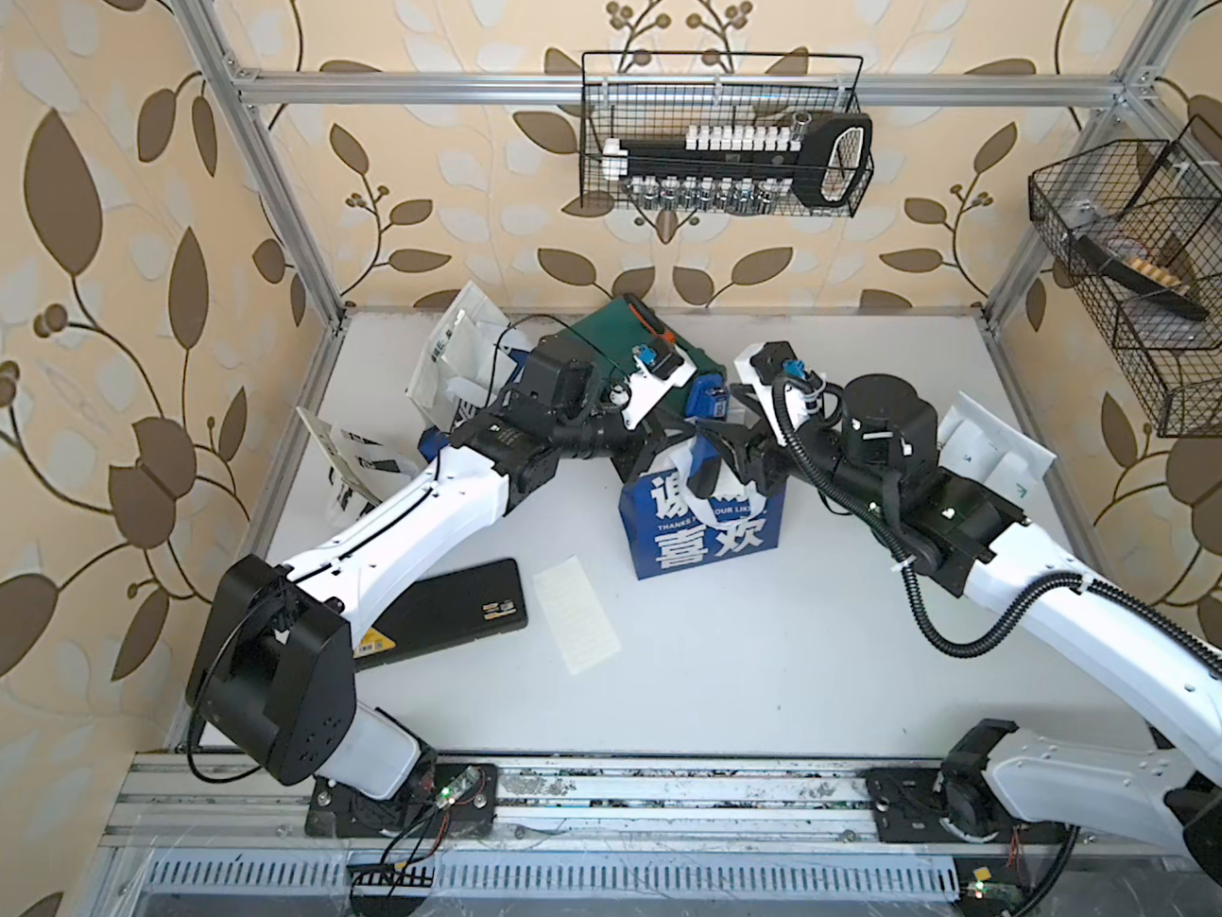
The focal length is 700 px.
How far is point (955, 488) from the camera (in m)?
0.561
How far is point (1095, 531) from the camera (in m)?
1.021
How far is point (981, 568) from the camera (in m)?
0.509
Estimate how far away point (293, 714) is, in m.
0.426
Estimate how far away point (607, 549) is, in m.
0.937
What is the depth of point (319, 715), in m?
0.441
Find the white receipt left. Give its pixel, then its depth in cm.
(585, 633), 88.1 cm
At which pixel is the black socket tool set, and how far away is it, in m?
(819, 162), 0.828 m
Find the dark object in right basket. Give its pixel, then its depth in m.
(1119, 273), 0.752 m
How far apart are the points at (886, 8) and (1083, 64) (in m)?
0.291
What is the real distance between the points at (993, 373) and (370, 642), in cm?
102.3
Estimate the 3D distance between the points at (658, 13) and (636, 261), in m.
0.401
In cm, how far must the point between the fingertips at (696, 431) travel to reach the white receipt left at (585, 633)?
31.0
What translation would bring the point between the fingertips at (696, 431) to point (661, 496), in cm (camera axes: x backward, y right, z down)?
-5.4, -3.6, 8.2
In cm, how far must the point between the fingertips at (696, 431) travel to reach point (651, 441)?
10.6
